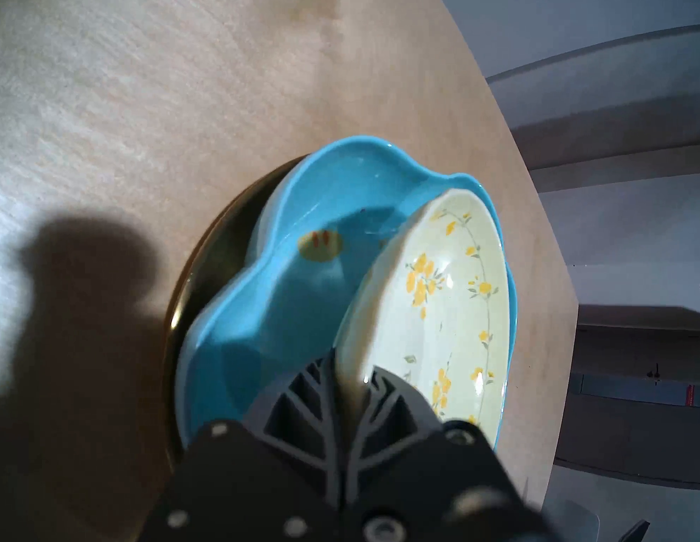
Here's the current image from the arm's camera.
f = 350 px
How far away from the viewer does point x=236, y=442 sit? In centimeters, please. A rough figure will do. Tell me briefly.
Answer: The camera sees point x=236, y=442 at a depth of 7 centimeters.
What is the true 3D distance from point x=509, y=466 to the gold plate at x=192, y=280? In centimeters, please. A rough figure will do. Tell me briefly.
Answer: The Euclidean distance from point x=509, y=466 to the gold plate at x=192, y=280 measures 45 centimeters.
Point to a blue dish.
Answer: x=275, y=309
